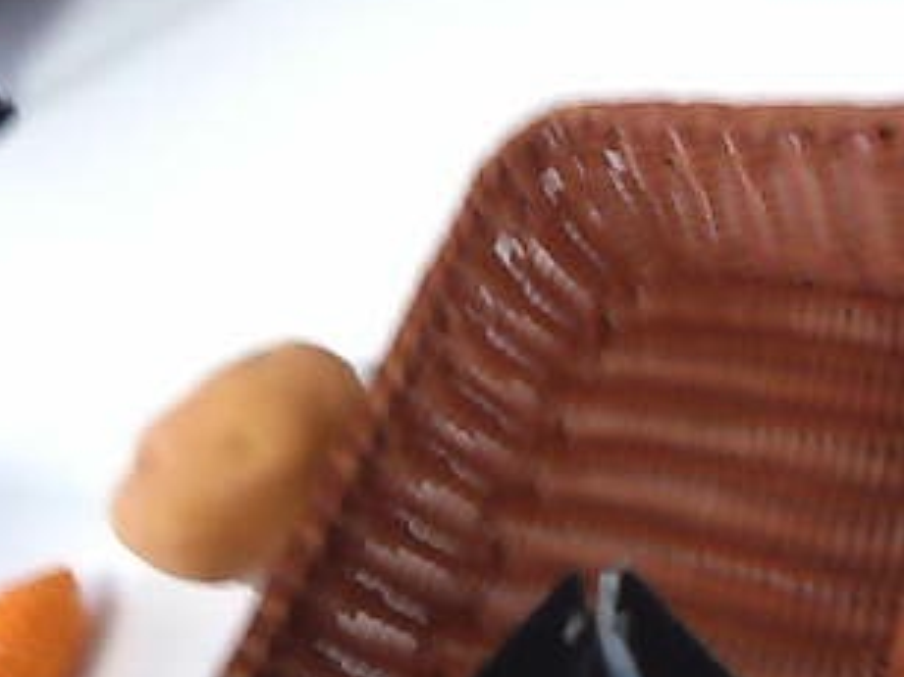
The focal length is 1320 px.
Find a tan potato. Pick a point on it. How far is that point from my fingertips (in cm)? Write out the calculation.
Where the fingertips would meet: pixel (599, 609), depth ≈ 13.4 cm
Tan potato: pixel (213, 495), depth ≈ 39.4 cm
Forward = object depth − fingertip depth = 39.4 − 13.4 = 26.0 cm
Right of the fingertips ≈ -11.5 cm
Down from the fingertips ≈ 1.7 cm
Straight-line distance = √(forward² + right² + down²) = √(26.0² + (-11.5)² + 1.7²) = 28.5 cm
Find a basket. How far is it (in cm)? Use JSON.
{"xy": [737, 354], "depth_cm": 41.4}
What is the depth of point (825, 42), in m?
0.479
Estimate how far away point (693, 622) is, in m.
0.373
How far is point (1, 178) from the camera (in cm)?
68.1
